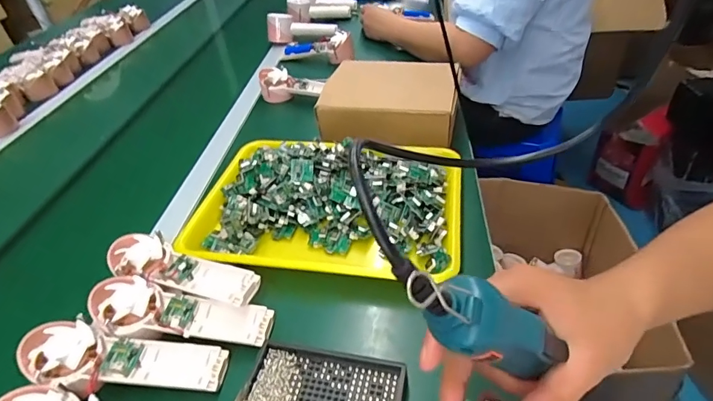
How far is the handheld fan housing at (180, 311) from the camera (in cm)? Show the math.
Edges: (87, 303), (274, 317)
Physical size ≈ 19.1 cm
Size in pixels = √((274 - 87)² + (317 - 303)²) = 188 px
Focal length ≈ 430 px
Depth = focal length · physical size / size in pixels = 430 · 19.1 / 188 = 43.7 cm
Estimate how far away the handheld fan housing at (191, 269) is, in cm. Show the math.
Edges: (108, 247), (260, 286)
Physical size ≈ 17.0 cm
Size in pixels = √((260 - 108)² + (286 - 247)²) = 157 px
Depth = focal length · physical size / size in pixels = 430 · 17.0 / 157 = 46.6 cm
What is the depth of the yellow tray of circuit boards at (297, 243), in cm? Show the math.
Edges: (178, 234), (461, 247)
Physical size ≈ 37.0 cm
Size in pixels = √((461 - 178)² + (247 - 234)²) = 283 px
Depth = focal length · physical size / size in pixels = 430 · 37.0 / 283 = 56.2 cm
